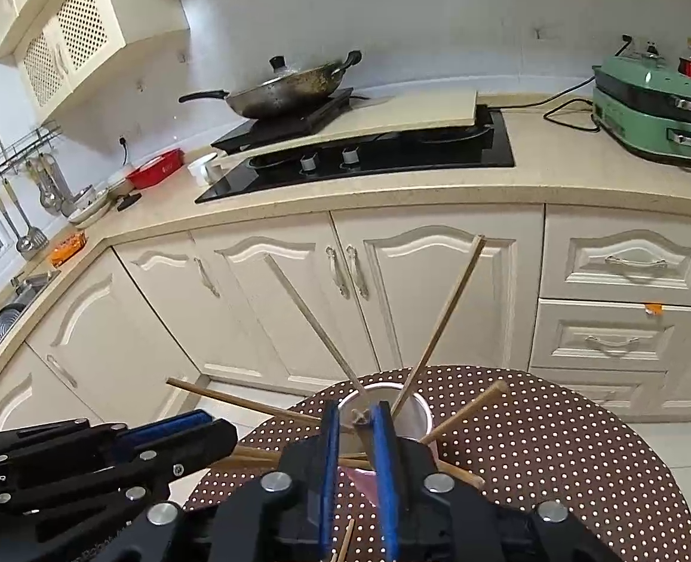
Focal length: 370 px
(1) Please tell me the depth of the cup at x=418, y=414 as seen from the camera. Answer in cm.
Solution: 26.5 cm.
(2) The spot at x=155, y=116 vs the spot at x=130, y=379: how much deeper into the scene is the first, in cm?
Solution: 24.3 cm.
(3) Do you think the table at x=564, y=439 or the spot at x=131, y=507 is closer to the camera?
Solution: The spot at x=131, y=507.
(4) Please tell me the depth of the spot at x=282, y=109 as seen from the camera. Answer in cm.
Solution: 82.7 cm.
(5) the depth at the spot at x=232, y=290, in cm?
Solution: 97.7 cm.
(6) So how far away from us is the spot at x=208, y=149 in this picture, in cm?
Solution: 137.5 cm.
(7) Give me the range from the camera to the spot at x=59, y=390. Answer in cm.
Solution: 81.5 cm.
